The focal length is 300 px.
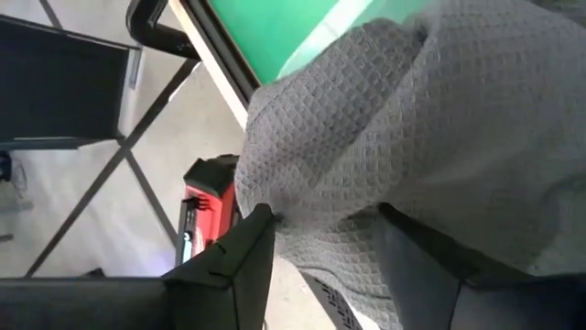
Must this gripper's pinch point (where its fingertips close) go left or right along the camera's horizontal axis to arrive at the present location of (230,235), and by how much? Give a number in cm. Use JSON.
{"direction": "left", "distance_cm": 2.7}

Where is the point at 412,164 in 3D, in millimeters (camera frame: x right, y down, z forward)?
(38, -1, 95)

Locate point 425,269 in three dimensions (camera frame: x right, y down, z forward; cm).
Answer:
(3.1, 2.4, 7.1)

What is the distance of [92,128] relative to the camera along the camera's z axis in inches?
62.53

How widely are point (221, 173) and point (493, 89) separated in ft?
3.085

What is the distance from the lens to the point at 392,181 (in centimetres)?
9.5

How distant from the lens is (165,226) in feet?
5.488

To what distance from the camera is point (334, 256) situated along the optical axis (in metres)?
0.111

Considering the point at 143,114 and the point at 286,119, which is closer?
the point at 286,119

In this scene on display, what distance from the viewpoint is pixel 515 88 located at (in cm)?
9.7

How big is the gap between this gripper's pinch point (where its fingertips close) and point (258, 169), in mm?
30

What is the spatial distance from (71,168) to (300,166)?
2.522 m

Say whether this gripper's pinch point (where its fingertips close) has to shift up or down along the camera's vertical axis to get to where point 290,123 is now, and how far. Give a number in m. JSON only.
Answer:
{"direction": "up", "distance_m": 0.034}

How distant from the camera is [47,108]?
1.368m

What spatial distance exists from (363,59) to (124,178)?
79.26 inches

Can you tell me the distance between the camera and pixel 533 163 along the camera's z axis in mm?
110

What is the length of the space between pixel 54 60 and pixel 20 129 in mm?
348

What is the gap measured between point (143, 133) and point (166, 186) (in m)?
0.333

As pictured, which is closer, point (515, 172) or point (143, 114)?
point (515, 172)

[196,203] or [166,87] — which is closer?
[196,203]

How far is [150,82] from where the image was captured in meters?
1.600

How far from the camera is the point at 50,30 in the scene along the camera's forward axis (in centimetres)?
126.6

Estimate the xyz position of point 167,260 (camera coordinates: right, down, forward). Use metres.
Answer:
(-0.742, 0.537, 1.704)

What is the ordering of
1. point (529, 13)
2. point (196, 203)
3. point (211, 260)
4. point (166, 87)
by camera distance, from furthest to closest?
point (166, 87), point (196, 203), point (529, 13), point (211, 260)

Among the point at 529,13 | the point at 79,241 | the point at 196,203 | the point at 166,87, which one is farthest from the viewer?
the point at 79,241

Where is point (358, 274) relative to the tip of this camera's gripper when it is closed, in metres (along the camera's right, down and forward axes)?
(0.013, 0.021, 0.000)

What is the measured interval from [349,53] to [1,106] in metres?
1.699
